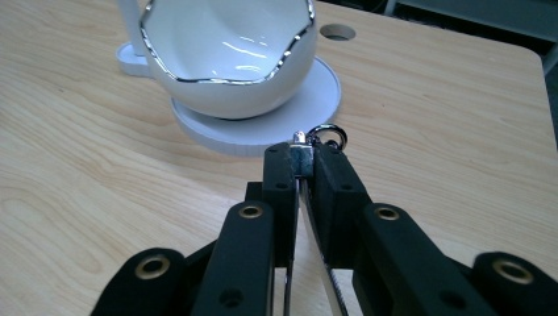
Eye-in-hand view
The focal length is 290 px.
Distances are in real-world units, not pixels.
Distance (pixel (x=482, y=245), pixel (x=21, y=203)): 334 millimetres
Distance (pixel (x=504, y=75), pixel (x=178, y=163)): 375 millimetres
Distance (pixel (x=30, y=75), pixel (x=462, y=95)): 472 millimetres
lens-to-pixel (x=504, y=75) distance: 333 millimetres
